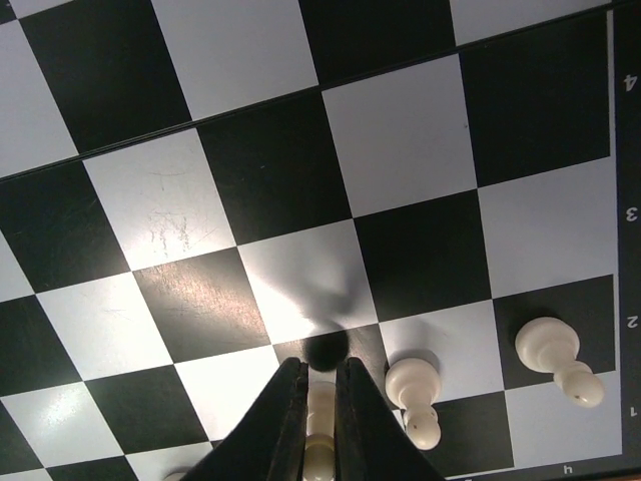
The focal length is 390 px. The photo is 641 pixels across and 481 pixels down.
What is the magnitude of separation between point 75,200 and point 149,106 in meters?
0.033

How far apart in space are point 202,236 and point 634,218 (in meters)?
0.110

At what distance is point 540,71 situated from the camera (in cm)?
8.7

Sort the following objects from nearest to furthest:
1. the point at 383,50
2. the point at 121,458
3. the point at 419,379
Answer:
the point at 383,50
the point at 419,379
the point at 121,458

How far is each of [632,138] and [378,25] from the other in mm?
65

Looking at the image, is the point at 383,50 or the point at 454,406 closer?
the point at 383,50

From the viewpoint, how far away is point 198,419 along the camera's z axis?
125 millimetres

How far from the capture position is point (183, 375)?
0.120 metres

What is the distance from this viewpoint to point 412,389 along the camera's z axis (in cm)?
10.7

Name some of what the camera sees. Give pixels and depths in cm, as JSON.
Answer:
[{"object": "board", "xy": [251, 60], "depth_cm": 8.9}]

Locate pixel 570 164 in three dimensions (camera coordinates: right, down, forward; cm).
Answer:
(6.0, -1.8, 9.3)

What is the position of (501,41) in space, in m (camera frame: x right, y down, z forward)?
(0.040, -0.043, 0.085)

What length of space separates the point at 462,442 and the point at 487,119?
0.098m

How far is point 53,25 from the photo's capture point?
8.9 centimetres

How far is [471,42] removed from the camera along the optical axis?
0.281ft

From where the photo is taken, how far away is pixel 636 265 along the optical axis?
10.1cm

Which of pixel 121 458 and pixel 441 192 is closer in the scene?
pixel 441 192

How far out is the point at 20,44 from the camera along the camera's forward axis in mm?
90
